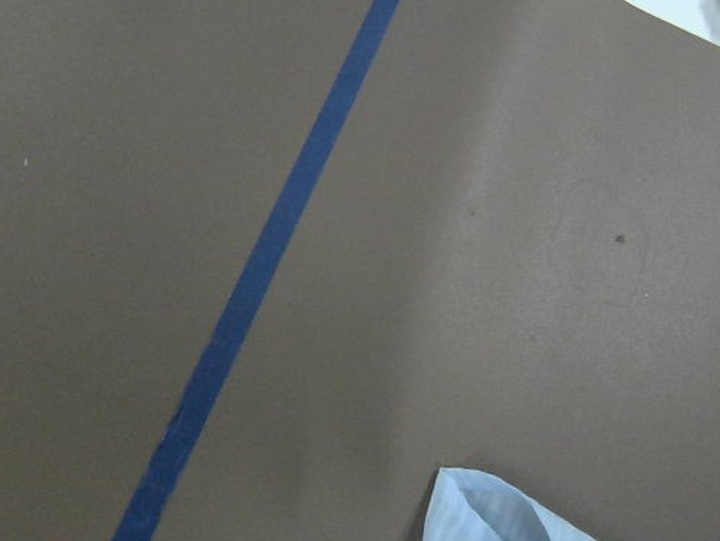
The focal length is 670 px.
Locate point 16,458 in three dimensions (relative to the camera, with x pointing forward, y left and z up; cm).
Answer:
(19.5, 9.8, -5.4)

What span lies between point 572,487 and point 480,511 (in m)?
0.04

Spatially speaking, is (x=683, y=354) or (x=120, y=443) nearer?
(x=120, y=443)

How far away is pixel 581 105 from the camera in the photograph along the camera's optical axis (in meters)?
0.28

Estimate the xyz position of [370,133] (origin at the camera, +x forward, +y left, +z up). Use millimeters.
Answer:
(252, -4, 52)

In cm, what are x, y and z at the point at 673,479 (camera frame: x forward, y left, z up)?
(22.8, -10.9, -7.3)

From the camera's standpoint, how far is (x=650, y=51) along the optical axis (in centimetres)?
29.2

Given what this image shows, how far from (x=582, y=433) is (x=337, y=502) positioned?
88mm

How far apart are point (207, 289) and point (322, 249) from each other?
4.1 cm

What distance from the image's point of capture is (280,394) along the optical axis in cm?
21.4

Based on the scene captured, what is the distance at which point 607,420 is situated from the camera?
9.09 inches

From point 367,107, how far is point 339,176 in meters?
0.03

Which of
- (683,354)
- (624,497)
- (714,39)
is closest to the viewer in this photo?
(624,497)

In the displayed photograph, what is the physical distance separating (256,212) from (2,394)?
95 mm

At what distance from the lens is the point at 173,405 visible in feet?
0.68

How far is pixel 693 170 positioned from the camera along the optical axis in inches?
10.82

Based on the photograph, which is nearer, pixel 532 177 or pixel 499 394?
pixel 499 394

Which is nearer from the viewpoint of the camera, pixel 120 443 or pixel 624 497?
pixel 120 443

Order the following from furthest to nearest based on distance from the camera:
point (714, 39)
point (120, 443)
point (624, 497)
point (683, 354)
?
point (714, 39) → point (683, 354) → point (624, 497) → point (120, 443)

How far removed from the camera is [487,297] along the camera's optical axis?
23.8 centimetres

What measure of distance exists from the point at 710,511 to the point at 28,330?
23.3cm

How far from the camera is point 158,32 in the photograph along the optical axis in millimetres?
251

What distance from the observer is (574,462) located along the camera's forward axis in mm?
224
